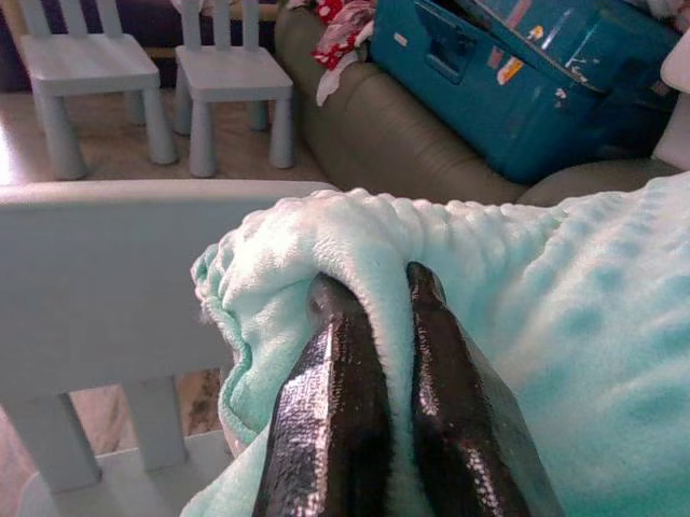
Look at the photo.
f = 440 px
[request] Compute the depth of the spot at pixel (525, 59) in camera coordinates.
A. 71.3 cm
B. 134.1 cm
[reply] A.
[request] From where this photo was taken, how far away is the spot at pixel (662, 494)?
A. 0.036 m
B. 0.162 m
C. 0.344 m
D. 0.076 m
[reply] D.
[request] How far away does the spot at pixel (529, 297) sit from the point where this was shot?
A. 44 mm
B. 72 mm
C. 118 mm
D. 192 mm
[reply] C.
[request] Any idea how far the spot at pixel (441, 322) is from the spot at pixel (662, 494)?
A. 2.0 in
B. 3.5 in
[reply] A.
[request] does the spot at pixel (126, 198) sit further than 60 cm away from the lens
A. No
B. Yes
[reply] A.
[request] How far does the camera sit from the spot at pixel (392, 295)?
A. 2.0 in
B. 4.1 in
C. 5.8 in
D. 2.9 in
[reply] D.
